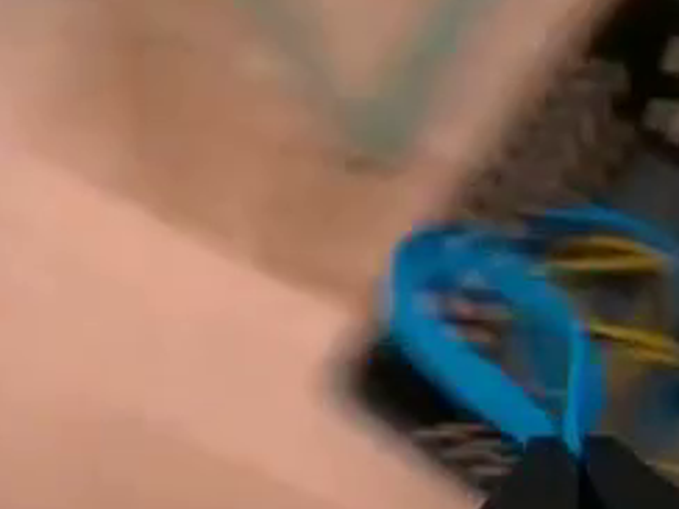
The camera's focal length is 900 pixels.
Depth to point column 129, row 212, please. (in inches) 10.3 inches
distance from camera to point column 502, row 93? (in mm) 244 millimetres
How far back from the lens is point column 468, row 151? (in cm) 24.2 centimetres
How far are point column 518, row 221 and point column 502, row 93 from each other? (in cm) 5.5 centimetres
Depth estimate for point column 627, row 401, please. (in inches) 8.3 inches
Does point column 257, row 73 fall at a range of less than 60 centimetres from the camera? Yes
